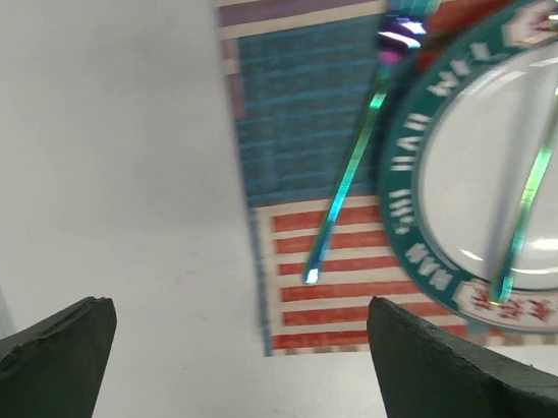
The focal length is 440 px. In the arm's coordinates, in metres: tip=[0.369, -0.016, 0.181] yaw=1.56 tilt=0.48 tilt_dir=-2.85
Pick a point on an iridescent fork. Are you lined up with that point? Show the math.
Iridescent fork: at (344, 193)
Going straight down, the gripper lands at: (278, 179)
Error right in the picture: about 0.043 m
Error up in the picture: about -0.009 m
Picture right, in the arm's axes = (cos(yaw), sin(yaw)) = (cos(1.56), sin(1.56)) = (0.011, 1.000)
Picture up, in the arm's axes = (-sin(yaw), cos(yaw)) = (-1.000, 0.011)
Move = error right * picture right + error up * picture up = 0.043 * (0.011, 1.000) + (-0.009) * (-1.000, 0.011) = (0.009, 0.043) m
New position = tip + move = (0.369, -0.016) + (0.009, 0.043) = (0.378, 0.027) m
Length of the move = sqrt(0.009^2 + 0.043^2) = 0.044 m
Lined up (within 0.02 m)? 0.044 >= 0.02, so no
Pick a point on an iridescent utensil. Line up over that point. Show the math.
Iridescent utensil: at (533, 193)
Going straight down, the gripper lands at: (278, 179)
Error right in the picture: about 0.155 m
Error up in the picture: about -0.001 m
Picture right, in the arm's axes = (cos(yaw), sin(yaw)) = (cos(1.56), sin(1.56)) = (0.011, 1.000)
Picture up, in the arm's axes = (-sin(yaw), cos(yaw)) = (-1.000, 0.011)
Move = error right * picture right + error up * picture up = 0.155 * (0.011, 1.000) + (-0.001) * (-1.000, 0.011) = (0.003, 0.155) m
New position = tip + move = (0.369, -0.016) + (0.003, 0.155) = (0.372, 0.139) m
Length of the move = sqrt(0.003^2 + 0.155^2) = 0.155 m
Already lined up (within 0.02 m)? 0.155 >= 0.02, so no
